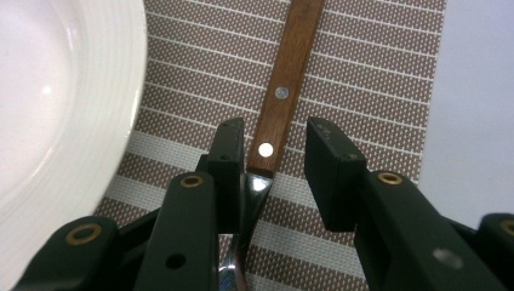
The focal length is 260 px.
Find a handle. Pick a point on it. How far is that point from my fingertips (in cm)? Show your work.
Where the fingertips would meet: pixel (277, 160), depth: about 11.2 cm
Handle: pixel (283, 92), depth: about 12.0 cm
Forward = object depth - fingertip depth = 12.0 - 11.2 = 0.8 cm
Right of the fingertips: about 0.3 cm
Down from the fingertips: about -3.0 cm
Distance = sqrt(forward^2 + right^2 + down^2) = sqrt(0.8^2 + 0.3^2 + (-3.0)^2) = 3.1 cm
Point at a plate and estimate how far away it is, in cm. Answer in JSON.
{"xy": [74, 41], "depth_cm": 12.4}
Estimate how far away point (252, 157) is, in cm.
11.5
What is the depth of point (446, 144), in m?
0.123
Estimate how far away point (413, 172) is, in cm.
12.0
